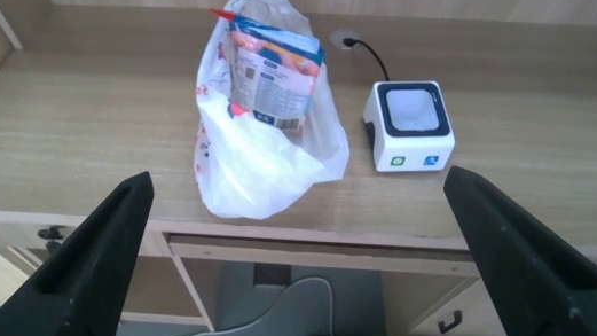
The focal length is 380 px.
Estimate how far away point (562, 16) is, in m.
0.661
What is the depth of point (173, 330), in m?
1.049
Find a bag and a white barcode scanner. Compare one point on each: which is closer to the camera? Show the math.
Bag: at (258, 168), depth ≈ 37.7 cm
White barcode scanner: at (406, 116), depth ≈ 47.0 cm
Compare the depths: 37.7 < 47.0
Closer: bag
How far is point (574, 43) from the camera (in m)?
0.644
